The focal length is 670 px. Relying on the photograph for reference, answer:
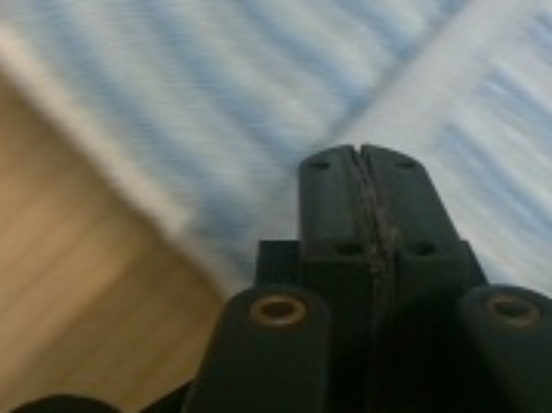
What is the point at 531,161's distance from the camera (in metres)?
0.15

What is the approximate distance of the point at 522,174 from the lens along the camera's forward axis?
0.14 m

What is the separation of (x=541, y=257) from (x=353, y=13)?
71mm

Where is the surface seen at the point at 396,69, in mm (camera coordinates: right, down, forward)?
(28, -32, 153)

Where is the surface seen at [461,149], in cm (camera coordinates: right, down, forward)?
(4.0, -1.2, 14.2)

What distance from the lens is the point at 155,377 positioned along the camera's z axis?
0.418ft

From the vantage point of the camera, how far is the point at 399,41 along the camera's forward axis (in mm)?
158

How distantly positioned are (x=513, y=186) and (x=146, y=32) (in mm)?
84

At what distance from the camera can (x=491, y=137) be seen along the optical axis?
14.7cm

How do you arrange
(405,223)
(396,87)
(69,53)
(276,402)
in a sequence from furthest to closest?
(396,87) > (69,53) > (405,223) > (276,402)

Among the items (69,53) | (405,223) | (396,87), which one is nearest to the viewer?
(405,223)

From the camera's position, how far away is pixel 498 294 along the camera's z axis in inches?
2.99

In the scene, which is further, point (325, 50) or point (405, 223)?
point (325, 50)

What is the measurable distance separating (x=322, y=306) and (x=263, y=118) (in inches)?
2.69

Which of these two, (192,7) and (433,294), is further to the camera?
(192,7)

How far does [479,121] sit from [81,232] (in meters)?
0.09

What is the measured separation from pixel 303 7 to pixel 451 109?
42mm

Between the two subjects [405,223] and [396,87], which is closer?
[405,223]

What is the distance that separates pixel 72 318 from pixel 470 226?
0.261 ft

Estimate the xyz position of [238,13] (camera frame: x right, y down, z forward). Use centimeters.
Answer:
(-0.8, -4.3, 14.8)

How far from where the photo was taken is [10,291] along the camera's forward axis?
128 millimetres

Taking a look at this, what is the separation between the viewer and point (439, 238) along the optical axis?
8.5 centimetres

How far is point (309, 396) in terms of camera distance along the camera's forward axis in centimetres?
6.2
